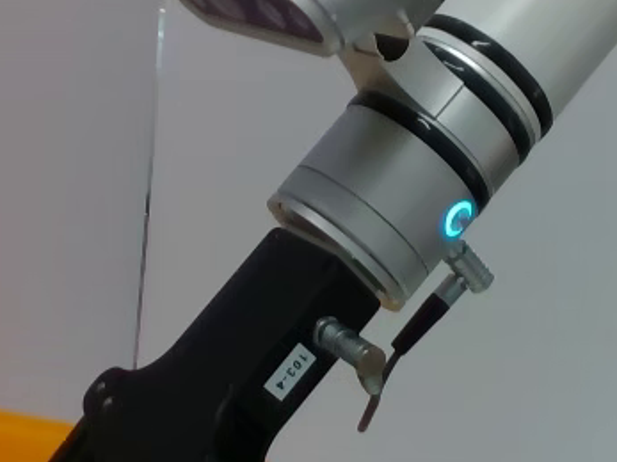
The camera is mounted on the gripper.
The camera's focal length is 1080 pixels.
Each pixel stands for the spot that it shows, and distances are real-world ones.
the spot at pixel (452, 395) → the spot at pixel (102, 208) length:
292 mm
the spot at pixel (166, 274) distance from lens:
860 mm
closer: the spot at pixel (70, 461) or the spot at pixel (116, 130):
The spot at pixel (70, 461)
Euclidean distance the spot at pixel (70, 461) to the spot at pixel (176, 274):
489 mm
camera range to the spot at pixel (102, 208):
807 mm
